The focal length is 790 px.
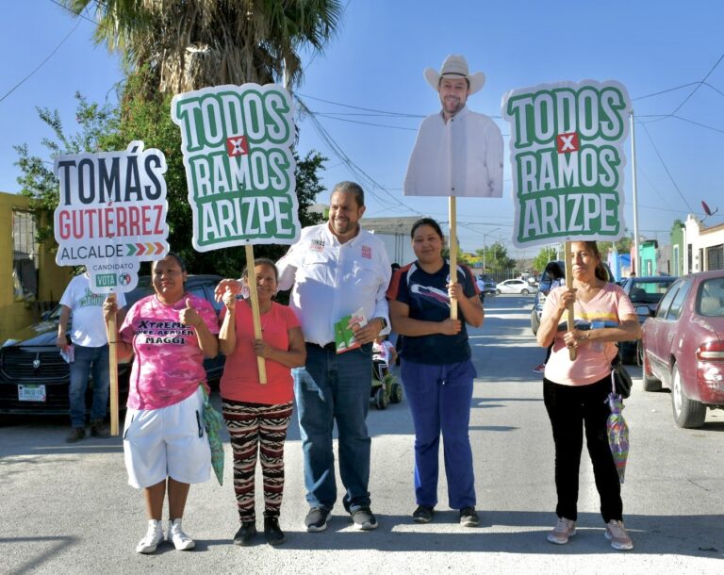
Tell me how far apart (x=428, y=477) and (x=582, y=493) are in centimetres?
138

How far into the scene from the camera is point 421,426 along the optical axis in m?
5.17

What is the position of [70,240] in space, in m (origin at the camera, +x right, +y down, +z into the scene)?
(-2.16, -0.35, 5.87)

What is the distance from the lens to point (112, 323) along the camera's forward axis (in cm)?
515

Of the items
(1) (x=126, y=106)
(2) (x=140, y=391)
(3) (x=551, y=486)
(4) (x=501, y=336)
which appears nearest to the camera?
(2) (x=140, y=391)

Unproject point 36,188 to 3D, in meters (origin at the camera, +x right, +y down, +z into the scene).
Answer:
(-5.64, -1.72, 13.73)

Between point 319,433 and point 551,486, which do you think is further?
point 551,486

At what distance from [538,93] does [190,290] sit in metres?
6.55

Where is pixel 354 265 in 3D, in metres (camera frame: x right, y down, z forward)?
(-0.05, -0.14, 5.08)

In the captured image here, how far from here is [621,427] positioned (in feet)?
15.3

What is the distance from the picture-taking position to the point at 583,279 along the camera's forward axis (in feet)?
16.1

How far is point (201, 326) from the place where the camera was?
4.63 meters

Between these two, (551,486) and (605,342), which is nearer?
(605,342)

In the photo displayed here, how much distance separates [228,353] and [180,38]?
1119 centimetres

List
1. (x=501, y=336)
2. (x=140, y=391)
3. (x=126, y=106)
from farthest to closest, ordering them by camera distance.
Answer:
(x=501, y=336), (x=126, y=106), (x=140, y=391)

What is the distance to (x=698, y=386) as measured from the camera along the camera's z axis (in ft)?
24.9

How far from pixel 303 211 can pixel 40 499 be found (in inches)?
414

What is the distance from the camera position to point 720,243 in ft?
108

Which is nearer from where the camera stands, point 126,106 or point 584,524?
point 584,524

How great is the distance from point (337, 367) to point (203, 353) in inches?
33.3

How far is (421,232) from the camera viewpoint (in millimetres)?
5184

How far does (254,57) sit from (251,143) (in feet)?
35.1

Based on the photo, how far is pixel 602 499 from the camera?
470 centimetres
